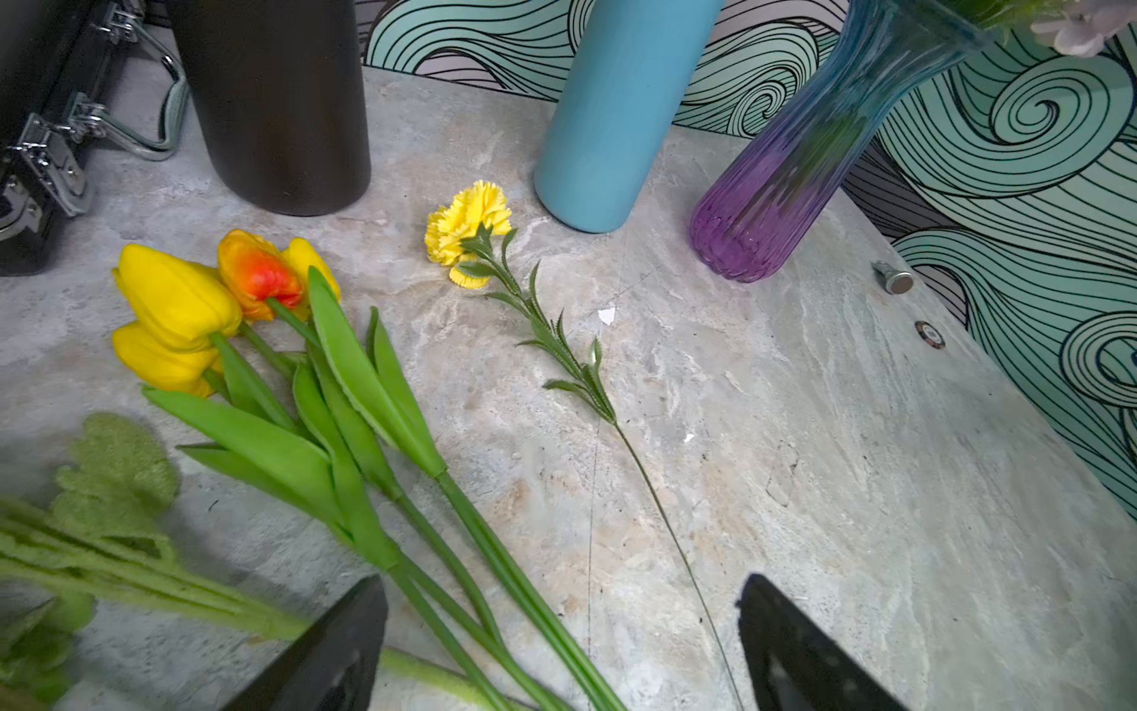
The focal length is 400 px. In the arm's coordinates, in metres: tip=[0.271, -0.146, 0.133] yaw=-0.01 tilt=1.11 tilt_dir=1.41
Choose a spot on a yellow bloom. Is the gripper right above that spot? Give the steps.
Yellow bloom: at (183, 304)
Going straight down, the gripper lands at: (483, 628)
Error right in the picture ≈ -0.151 m
Error up in the picture ≈ 0.106 m
Picture right, in the arm's axes = (cos(yaw), sin(yaw)) = (cos(-0.01), sin(-0.01)) = (1.000, -0.010)
Picture up, in the arm's axes = (-sin(yaw), cos(yaw)) = (0.010, 1.000)
Move = error right · picture right + error up · picture up = -0.151 · (1.000, -0.010) + 0.106 · (0.010, 1.000) = (-0.150, 0.108) m
Goal = tip + move = (0.271, -0.146) + (-0.150, 0.108) = (0.121, -0.038) m
Distance to move = √((-0.150)² + 0.108²) = 0.185 m
Lined up (within 0.02 m)? 0.185 ≥ 0.02, so no
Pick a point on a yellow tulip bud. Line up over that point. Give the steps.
Yellow tulip bud: at (167, 368)
Going straight down, the gripper lands at: (483, 628)
Error right in the picture ≈ -0.162 m
Error up in the picture ≈ 0.092 m
Picture right, in the arm's axes = (cos(yaw), sin(yaw)) = (cos(-0.01), sin(-0.01)) = (1.000, -0.010)
Picture up, in the arm's axes = (-sin(yaw), cos(yaw)) = (0.010, 1.000)
Move = error right · picture right + error up · picture up = -0.162 · (1.000, -0.010) + 0.092 · (0.010, 1.000) = (-0.161, 0.094) m
Goal = tip + move = (0.271, -0.146) + (-0.161, 0.094) = (0.110, -0.052) m
Distance to move = √((-0.161)² + 0.094²) = 0.186 m
Already lined up (within 0.02 m)? 0.186 ≥ 0.02, so no
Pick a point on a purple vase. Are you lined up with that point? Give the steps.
Purple vase: at (906, 40)
Going straight down, the gripper lands at: (483, 628)
Error right in the picture ≈ 0.215 m
Error up in the picture ≈ 0.300 m
Picture right, in the arm's axes = (cos(yaw), sin(yaw)) = (cos(-0.01), sin(-0.01)) = (1.000, -0.010)
Picture up, in the arm's axes = (-sin(yaw), cos(yaw)) = (0.010, 1.000)
Move = error right · picture right + error up · picture up = 0.215 · (1.000, -0.010) + 0.300 · (0.010, 1.000) = (0.218, 0.298) m
Goal = tip + move = (0.271, -0.146) + (0.218, 0.298) = (0.489, 0.152) m
Distance to move = √(0.218² + 0.298²) = 0.369 m
Lined up (within 0.02 m)? 0.369 ≥ 0.02, so no
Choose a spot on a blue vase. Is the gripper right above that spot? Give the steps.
Blue vase: at (645, 38)
Going straight down, the gripper lands at: (483, 628)
Error right in the picture ≈ 0.051 m
Error up in the picture ≈ 0.305 m
Picture right, in the arm's axes = (cos(yaw), sin(yaw)) = (cos(-0.01), sin(-0.01)) = (1.000, -0.010)
Picture up, in the arm's axes = (-sin(yaw), cos(yaw)) = (0.010, 1.000)
Move = error right · picture right + error up · picture up = 0.051 · (1.000, -0.010) + 0.305 · (0.010, 1.000) = (0.054, 0.304) m
Goal = tip + move = (0.271, -0.146) + (0.054, 0.304) = (0.325, 0.158) m
Distance to move = √(0.054² + 0.304²) = 0.309 m
Lined up (within 0.02 m)? 0.309 ≥ 0.02, so no
